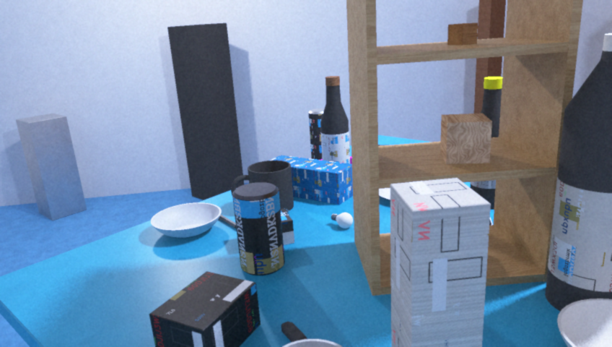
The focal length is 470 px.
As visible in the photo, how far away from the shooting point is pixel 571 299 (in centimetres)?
53.9

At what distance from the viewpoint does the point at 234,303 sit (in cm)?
51.4

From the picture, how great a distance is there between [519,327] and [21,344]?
2113 mm

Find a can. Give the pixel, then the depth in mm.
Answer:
(259, 228), 651 mm

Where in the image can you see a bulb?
(343, 220)

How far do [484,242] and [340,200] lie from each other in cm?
52.4

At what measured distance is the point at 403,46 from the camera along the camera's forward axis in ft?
2.05

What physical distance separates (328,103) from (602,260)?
59.8cm

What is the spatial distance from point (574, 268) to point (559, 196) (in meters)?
0.08

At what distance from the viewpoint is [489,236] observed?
2.387ft

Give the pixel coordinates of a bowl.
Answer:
(186, 219)

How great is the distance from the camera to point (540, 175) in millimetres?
572

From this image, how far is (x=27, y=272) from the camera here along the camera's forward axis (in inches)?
28.87

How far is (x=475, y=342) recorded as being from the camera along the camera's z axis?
0.43 metres

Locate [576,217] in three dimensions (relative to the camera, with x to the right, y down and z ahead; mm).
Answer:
(295, 48, 514)

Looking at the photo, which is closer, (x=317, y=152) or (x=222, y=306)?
(x=222, y=306)

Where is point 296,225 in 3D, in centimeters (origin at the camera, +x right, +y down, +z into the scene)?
(-1.6, 9.3, 83.6)

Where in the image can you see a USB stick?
(292,332)

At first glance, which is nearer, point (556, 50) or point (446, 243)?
point (446, 243)

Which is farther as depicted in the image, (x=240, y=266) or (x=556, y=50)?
(x=240, y=266)

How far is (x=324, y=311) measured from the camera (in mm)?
584
